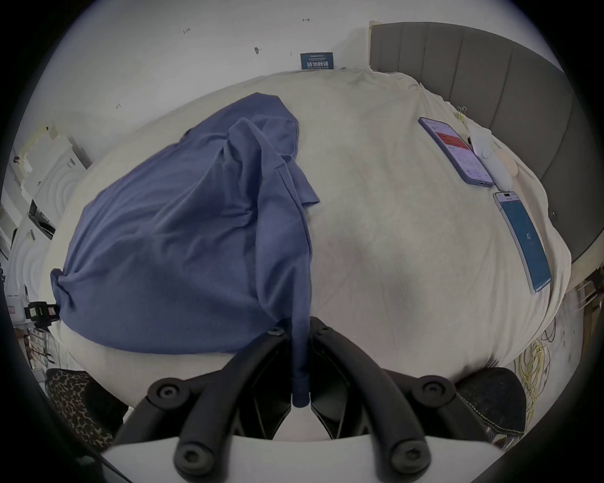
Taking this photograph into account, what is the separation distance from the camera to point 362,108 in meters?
0.26

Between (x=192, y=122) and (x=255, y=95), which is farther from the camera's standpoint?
(x=192, y=122)

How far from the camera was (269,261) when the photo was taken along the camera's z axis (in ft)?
0.42

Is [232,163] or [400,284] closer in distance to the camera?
[400,284]

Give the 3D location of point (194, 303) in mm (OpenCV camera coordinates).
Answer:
(-92, 53, 129)

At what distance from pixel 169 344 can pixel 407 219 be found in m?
0.25

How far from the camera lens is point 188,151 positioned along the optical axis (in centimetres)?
23.5

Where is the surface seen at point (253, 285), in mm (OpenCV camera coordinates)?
(-37, 34, 132)

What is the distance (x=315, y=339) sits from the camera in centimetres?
7.6

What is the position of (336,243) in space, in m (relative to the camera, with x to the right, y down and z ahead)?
(0.028, 0.001, 0.143)

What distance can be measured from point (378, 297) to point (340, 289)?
1.16 inches

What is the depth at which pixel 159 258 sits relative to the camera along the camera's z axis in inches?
5.61

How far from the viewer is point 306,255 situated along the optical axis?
13.5 centimetres

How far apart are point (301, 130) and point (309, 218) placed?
0.16 meters

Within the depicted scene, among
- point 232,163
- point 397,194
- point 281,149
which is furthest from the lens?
point 281,149

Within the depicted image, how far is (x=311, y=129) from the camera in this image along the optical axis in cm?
22.9

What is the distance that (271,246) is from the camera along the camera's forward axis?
0.436 ft

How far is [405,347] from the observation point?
0.10 m

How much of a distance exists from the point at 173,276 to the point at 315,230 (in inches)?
5.46

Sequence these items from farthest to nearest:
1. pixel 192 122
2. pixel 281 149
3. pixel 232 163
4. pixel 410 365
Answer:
pixel 192 122 → pixel 281 149 → pixel 232 163 → pixel 410 365

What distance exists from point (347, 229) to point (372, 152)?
0.12 metres

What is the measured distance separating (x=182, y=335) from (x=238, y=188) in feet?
0.50

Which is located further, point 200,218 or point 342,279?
point 200,218
